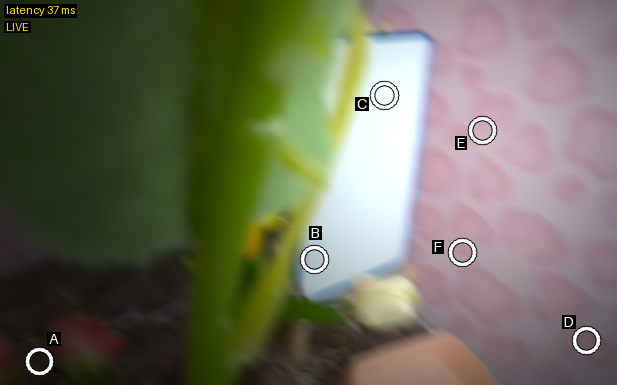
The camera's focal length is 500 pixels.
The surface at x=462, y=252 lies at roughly 0.874 m from the camera.
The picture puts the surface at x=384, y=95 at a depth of 0.634 m.
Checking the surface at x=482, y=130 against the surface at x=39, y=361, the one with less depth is the surface at x=39, y=361.
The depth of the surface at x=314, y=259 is 0.611 m.
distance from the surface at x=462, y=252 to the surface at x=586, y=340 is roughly 0.180 m
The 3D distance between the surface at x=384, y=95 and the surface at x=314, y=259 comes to 0.203 m.
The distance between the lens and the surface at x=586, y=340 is 0.801 m.
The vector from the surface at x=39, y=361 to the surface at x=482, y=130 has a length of 0.668 m.
